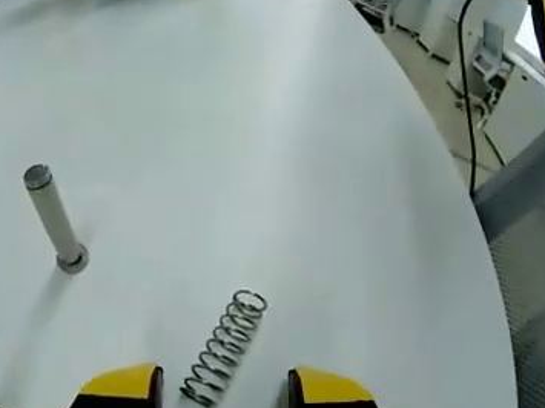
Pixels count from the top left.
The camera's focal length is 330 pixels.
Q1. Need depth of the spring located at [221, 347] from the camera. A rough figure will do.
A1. About 12 centimetres.

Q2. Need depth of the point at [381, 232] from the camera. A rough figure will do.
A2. About 19 centimetres.

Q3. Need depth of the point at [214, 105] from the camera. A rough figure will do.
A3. About 25 centimetres.

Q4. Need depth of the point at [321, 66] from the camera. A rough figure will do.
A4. About 36 centimetres.

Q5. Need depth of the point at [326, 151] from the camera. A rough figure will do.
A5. About 24 centimetres.

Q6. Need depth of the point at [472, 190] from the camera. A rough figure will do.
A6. About 25 centimetres.

